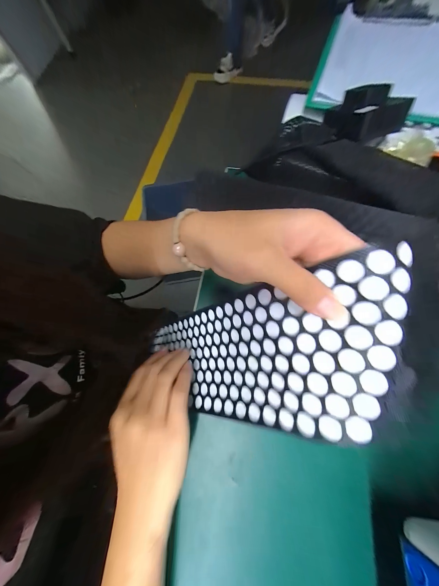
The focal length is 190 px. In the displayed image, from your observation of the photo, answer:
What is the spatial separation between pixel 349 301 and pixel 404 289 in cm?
2.5

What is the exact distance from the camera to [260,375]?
5.74 inches

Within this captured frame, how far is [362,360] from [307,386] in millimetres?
35

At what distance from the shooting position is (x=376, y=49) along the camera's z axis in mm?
388

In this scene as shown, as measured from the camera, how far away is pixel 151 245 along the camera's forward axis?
0.18 metres

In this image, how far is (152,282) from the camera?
0.31 m

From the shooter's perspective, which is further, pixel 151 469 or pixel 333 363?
pixel 151 469

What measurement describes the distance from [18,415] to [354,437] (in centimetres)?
23.2

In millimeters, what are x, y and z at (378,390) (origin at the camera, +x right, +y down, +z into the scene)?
(83, 51, 99)

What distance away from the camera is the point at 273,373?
0.14 m

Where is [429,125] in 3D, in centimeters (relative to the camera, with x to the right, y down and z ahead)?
(31.6, -25.1, 28.5)

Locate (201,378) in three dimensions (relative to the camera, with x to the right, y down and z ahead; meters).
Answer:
(-0.019, 0.090, 0.200)

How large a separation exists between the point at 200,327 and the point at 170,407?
0.259 feet

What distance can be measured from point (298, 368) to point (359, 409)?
0.115 feet

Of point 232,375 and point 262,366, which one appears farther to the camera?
point 232,375

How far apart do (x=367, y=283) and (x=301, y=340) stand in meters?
0.05

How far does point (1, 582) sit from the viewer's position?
4.82 inches

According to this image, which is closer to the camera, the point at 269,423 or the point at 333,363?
the point at 333,363

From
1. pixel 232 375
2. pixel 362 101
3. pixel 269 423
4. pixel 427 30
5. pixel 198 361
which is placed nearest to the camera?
pixel 269 423

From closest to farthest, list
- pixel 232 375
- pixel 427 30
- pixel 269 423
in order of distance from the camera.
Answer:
pixel 269 423 → pixel 232 375 → pixel 427 30

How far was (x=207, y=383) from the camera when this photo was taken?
192mm

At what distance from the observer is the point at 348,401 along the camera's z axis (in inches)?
4.11

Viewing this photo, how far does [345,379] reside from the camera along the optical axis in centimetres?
10.6
